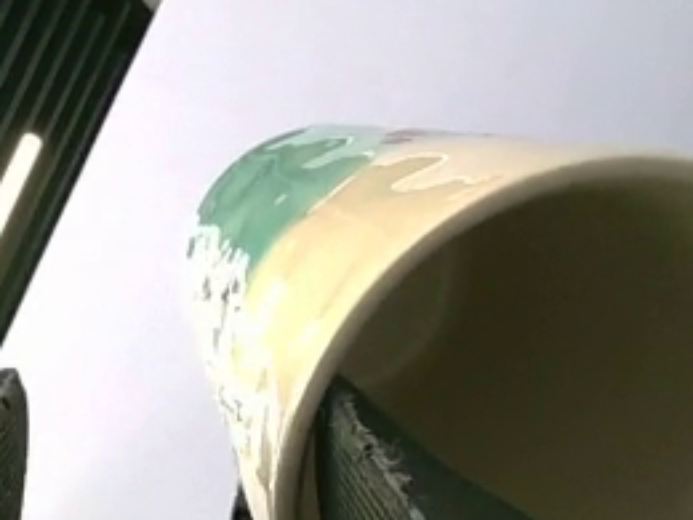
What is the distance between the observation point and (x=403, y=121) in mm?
895

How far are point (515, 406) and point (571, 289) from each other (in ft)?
0.097

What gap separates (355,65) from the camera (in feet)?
2.953

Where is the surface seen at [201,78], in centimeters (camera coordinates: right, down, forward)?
(-12.9, -15.9, 90.9)

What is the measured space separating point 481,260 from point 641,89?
2.257 ft

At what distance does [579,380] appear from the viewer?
0.214 m

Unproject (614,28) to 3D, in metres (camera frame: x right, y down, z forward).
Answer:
(0.214, -0.189, 0.888)

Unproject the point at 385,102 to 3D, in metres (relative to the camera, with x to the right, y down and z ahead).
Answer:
(0.030, -0.133, 0.896)

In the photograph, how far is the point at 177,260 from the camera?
89.9 cm

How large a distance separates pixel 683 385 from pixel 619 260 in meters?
0.024

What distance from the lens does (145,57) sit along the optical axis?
915mm

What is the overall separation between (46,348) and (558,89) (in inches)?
19.24

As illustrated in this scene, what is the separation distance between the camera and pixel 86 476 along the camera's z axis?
0.892 meters

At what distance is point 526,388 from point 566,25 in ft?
2.338

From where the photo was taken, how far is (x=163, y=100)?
0.911 metres

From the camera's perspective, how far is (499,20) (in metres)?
0.894

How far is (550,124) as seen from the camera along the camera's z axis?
2.908ft

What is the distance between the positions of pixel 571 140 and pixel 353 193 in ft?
2.442
